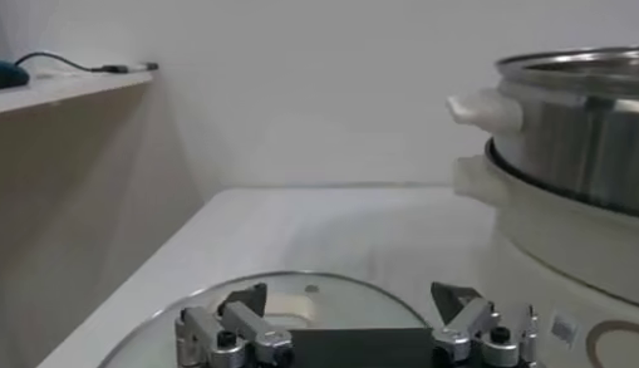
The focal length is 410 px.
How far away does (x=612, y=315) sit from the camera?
0.244m

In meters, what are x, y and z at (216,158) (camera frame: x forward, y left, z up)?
(0.726, 0.179, 0.043)

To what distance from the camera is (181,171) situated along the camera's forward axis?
0.741 meters

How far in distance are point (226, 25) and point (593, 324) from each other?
60.4 cm

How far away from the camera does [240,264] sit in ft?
1.598

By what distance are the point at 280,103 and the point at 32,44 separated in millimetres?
429

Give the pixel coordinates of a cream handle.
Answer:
[301, 295]

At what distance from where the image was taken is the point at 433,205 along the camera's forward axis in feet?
1.998

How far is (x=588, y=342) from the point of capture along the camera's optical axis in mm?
257

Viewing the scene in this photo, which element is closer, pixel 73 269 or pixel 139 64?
pixel 139 64

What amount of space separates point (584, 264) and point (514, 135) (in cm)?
9.6

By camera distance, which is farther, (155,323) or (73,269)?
(73,269)

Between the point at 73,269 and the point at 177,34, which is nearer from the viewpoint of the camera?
the point at 177,34

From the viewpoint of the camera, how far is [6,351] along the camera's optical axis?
93.2 cm

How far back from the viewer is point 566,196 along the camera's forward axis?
0.810 ft

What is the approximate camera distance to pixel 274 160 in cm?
71.3

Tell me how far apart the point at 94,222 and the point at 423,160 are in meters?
0.625

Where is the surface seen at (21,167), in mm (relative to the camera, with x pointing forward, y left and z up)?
(766, 548, 30)
